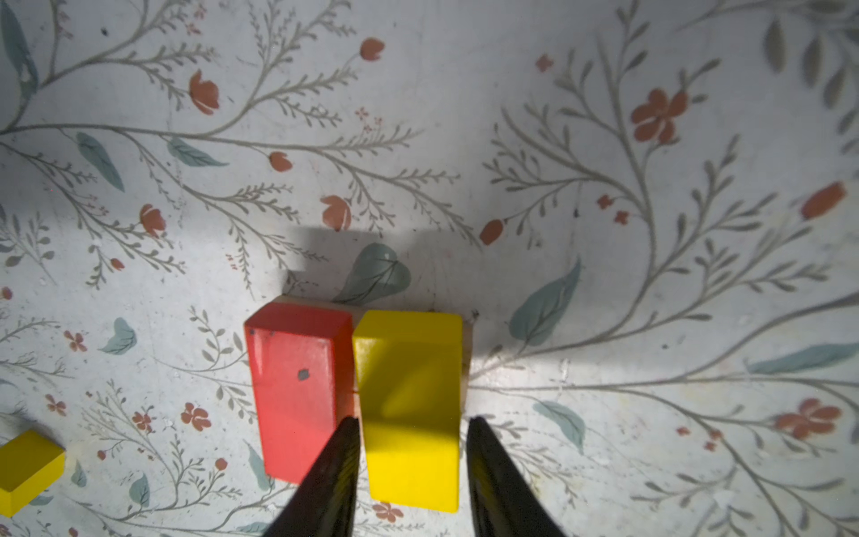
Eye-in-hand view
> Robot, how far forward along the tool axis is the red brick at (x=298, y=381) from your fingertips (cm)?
about 0.5 cm
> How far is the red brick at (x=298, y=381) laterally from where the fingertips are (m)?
left: 0.034 m
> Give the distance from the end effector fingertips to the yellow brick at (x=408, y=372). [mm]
about 25 mm
